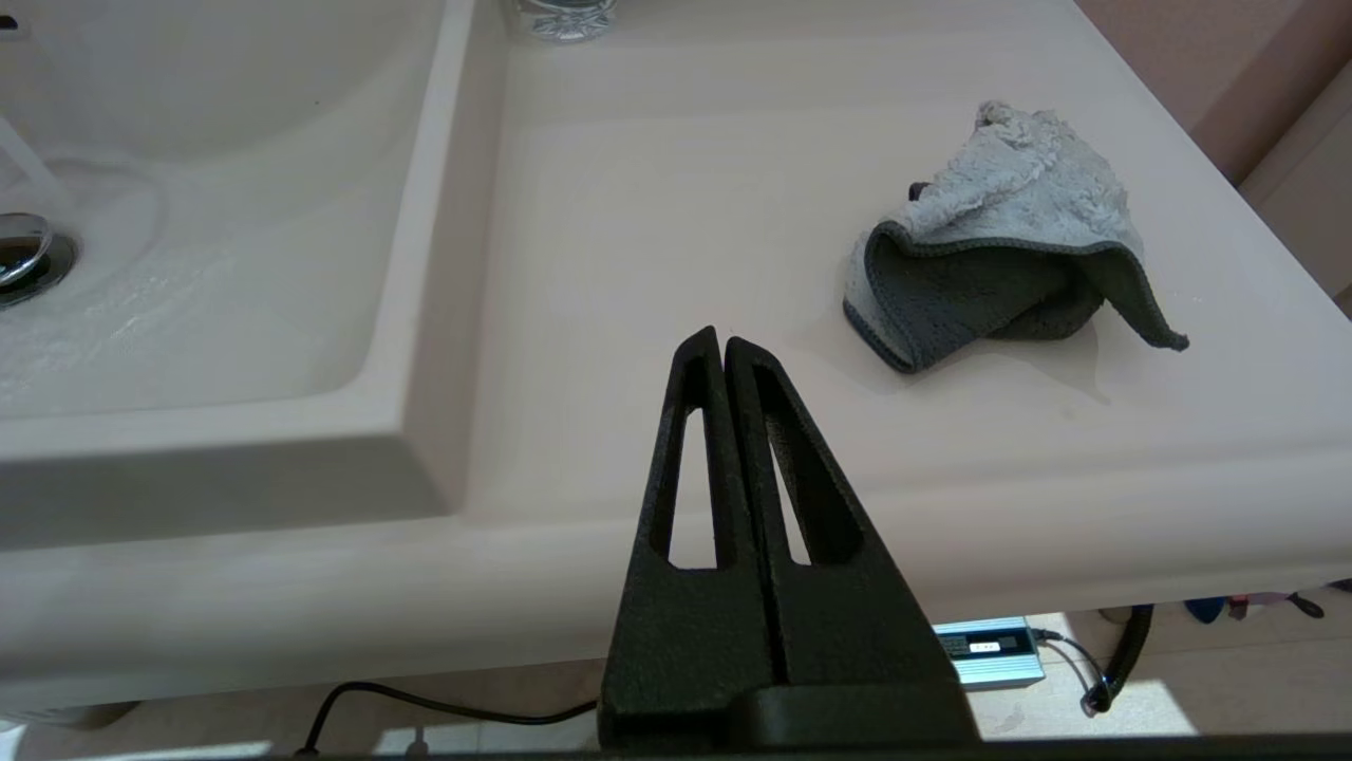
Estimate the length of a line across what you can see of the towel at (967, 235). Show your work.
Physical size ≈ 10.6 cm
Opposite edges: (856, 245), (1130, 222)
Size in pixels = √((1130 - 856)² + (245 - 222)²) = 275 px
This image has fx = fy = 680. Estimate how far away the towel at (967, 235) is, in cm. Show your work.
Depth = focal length × physical size / size in pixels = 680 × 10.6 / 275 = 26.2 cm
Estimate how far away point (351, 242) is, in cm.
34.8
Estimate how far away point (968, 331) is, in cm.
25.7
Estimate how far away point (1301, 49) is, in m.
0.547
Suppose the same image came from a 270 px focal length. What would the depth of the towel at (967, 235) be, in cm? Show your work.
Depth = focal length × physical size / size in pixels = 270 × 10.6 / 275 = 10.4 cm
